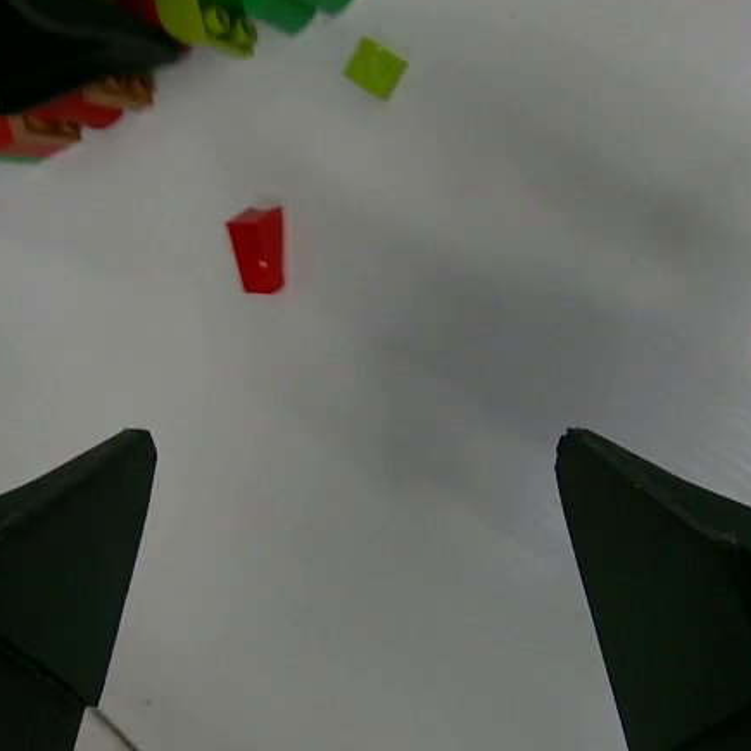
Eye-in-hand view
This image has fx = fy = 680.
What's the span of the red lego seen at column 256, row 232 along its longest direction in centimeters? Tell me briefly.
It measures roughly 3 cm.
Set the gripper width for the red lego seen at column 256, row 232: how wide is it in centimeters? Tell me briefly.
roughly 2 cm
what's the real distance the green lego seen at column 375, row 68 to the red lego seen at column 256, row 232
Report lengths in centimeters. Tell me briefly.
They're about 8 cm apart.
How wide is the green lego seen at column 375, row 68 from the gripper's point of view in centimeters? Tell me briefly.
I'd put it at 2 cm.
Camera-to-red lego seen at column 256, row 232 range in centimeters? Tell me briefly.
About 27 cm.
